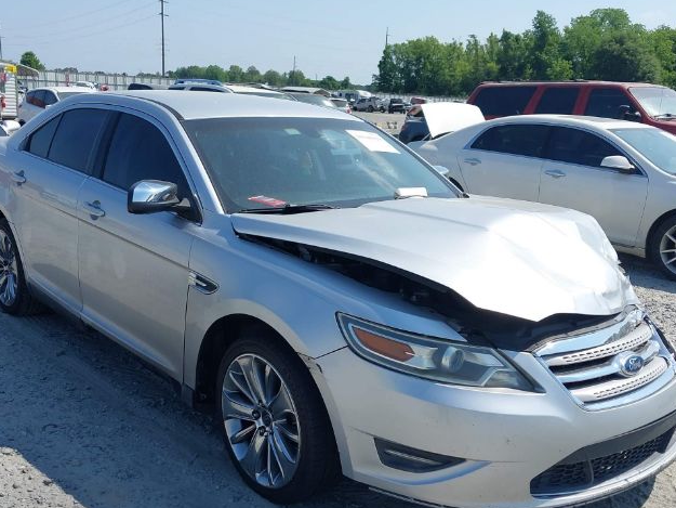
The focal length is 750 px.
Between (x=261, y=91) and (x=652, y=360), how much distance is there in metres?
16.3

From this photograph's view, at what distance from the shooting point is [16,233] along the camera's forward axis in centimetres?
536

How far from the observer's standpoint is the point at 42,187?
195 inches

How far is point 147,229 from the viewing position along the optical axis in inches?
155

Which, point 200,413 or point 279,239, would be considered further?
point 200,413

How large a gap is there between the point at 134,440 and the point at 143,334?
0.56m

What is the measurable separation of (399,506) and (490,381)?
932 millimetres

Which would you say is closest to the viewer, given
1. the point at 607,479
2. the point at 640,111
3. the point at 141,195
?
the point at 607,479

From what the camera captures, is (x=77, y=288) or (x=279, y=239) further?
(x=77, y=288)

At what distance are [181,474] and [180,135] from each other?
1.77 metres

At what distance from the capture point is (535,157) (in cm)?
888

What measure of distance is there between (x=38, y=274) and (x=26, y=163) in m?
0.83

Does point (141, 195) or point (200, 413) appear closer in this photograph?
point (141, 195)

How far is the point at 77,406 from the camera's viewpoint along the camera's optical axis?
427 cm

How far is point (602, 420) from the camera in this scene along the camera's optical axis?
2.88 metres

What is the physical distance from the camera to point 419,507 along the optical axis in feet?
11.2

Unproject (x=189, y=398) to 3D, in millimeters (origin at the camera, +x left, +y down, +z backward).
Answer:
(750, 728, -3763)

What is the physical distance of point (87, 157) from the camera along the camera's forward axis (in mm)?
4714

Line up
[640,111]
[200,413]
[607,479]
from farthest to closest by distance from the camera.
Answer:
[640,111]
[200,413]
[607,479]

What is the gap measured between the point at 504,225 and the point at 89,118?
2881mm

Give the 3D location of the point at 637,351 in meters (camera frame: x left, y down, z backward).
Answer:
(-1.29, 0.42, -3.26)

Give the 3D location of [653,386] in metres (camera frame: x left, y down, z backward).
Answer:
(-1.32, 0.55, -3.18)

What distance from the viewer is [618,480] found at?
302cm
